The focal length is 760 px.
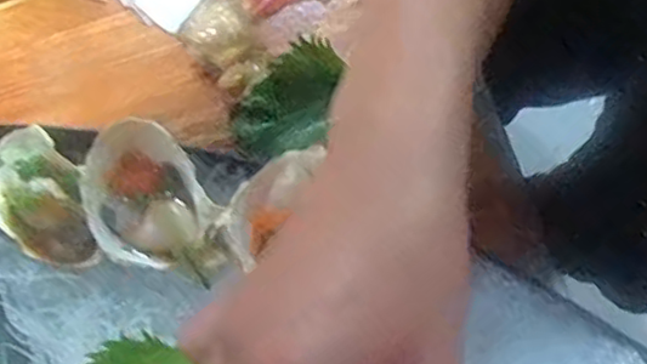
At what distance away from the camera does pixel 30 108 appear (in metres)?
0.445

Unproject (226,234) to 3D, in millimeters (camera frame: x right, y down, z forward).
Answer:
(-44, 24, 343)

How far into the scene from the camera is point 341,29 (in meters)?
0.455

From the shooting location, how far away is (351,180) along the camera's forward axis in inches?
10.24

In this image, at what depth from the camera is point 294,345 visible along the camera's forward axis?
0.773 feet

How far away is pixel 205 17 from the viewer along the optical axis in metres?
0.451

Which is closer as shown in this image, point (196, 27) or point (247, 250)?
point (247, 250)

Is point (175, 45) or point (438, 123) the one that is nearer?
point (438, 123)

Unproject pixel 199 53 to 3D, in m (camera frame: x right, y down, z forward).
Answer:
(-0.070, -0.072, 0.435)

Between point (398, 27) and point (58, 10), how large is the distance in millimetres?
273

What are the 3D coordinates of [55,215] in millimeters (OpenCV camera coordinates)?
(-125, 16, 356)

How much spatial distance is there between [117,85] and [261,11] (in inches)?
3.74

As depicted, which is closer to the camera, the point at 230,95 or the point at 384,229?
the point at 384,229

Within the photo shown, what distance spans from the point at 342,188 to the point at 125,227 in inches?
5.12

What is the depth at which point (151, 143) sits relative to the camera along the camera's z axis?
35.2 cm

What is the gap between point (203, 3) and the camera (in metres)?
0.454

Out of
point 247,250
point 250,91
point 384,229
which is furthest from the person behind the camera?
point 250,91

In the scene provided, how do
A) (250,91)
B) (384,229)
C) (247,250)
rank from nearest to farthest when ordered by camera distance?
(384,229)
(247,250)
(250,91)

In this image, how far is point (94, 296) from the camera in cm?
35.5

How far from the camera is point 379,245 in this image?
0.244 meters

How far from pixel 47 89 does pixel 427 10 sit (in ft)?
0.884

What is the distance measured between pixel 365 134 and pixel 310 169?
93 mm

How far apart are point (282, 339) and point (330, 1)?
268 millimetres
